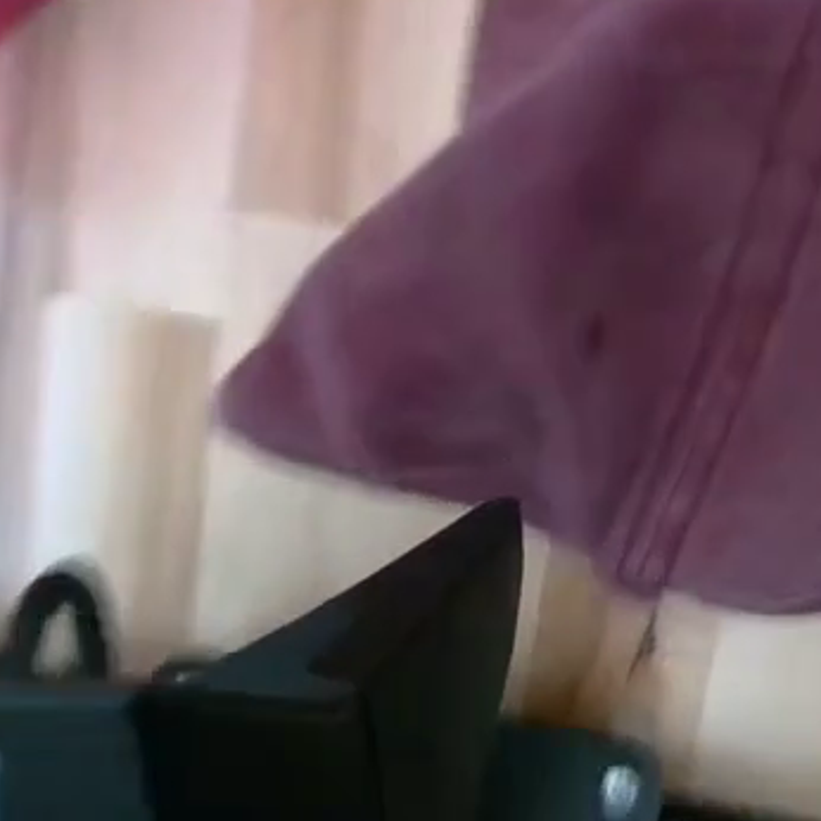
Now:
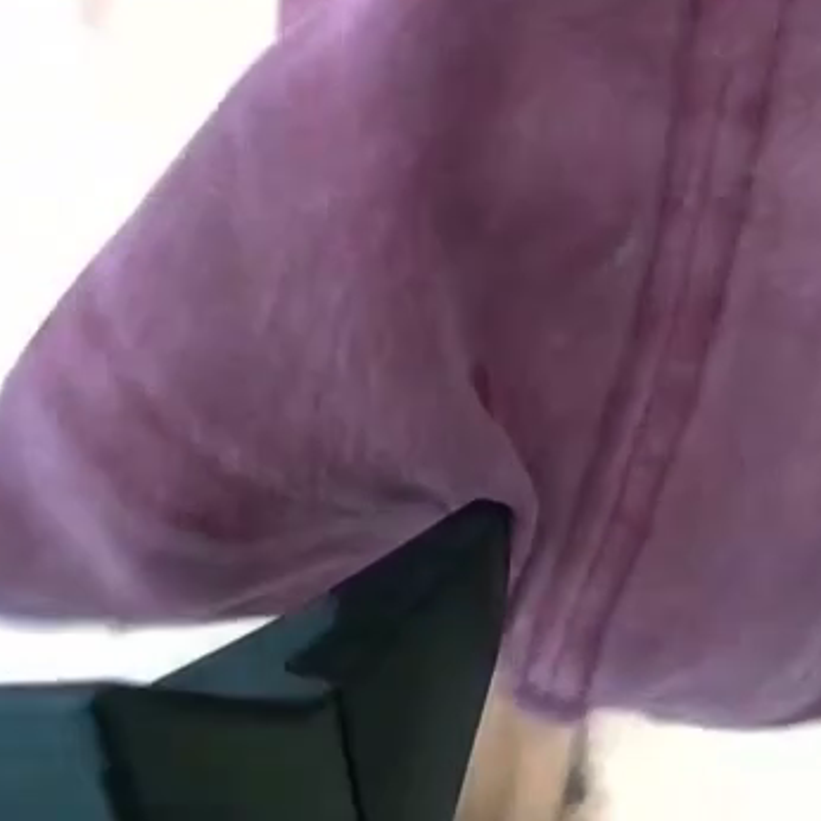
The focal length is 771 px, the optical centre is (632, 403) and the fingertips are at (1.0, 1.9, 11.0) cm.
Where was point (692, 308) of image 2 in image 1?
[759, 299]
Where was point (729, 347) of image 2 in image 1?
[793, 327]
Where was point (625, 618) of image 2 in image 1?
[699, 524]
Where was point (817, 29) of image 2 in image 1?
out of view
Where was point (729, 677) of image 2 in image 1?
[769, 570]
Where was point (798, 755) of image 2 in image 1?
[814, 637]
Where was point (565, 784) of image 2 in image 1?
[640, 642]
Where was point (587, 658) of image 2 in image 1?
[668, 553]
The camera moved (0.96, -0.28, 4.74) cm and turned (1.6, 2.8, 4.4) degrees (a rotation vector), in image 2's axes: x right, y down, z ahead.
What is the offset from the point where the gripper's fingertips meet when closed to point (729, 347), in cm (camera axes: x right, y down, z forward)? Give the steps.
Match in image 1: (793, 327)
Lens distortion: small
Corrected for the turn = (793, 327) rotated by (-1.6, -2.8, -4.4) degrees = (748, 339)
Disparity in x = 748 - 729 = 19 px
Pixels from centre = 748 - 632 = 116 px
Depth = (focal length × move right - pixels from centre × move ahead) / disparity = (771 × 0.96 - 116 × 4.74) / 19 = (740.16 - 549.84) / 19 = 190.32 / 19 = 10.0 cm
Right of the camera = (x - centre x) × depth / focal length = (729 - 632) × 10.0 / 771 = 1.3 cm
Down from the camera = (y - centre y) × depth / focal length = (347 - 403) × 10.0 / 771 = -0.7 cm
From the fingertips = (right, down, depth) - fingertips = (1.3, -0.7, 10.0) - (1.0, 1.9, 11.0) = (0.3, -2.6, -1.0) cm
Would closing now pinch that exact spot? no
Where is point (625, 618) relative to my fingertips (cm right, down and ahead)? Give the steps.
Match in image 1: (699, 524)
Lens distortion: small
Corrected for the turn = (699, 524) rotated by (-1.6, -2.8, -4.4) degrees = (671, 542)
Disparity in y = 542 - 618 = -76 px
Pixels from centre = 542 - 403 = 139 px
Depth = (focal length × move down - pixels from centre × move ahead) / disparity = (771 × (-0.28) - 139 × 4.74) / (-76) = (-215.88 - 658.86) / (-76) = -874.74 / (-76) = 11.5 cm
Right of the camera = (x - centre x) × depth / focal length = (625 - 632) × 11.5 / 771 = -0.1 cm
Down from the camera = (y - centre y) × depth / focal length = (618 - 403) × 11.5 / 771 = 3.2 cm
From the fingertips = (right, down, depth) - fingertips = (-0.1, 3.2, 11.5) - (1.0, 1.9, 11.0) = (-1.1, 1.3, 0.5) cm
Would closing now pinch that exact spot? maybe
